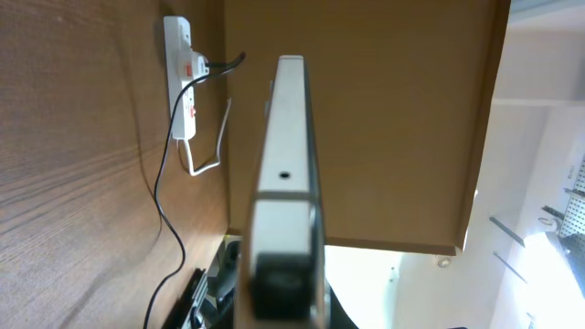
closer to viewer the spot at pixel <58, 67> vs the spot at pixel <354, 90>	the spot at pixel <58, 67>
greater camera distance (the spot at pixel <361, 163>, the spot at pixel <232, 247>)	the spot at pixel <232, 247>
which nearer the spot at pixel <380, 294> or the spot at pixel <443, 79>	the spot at pixel <443, 79>
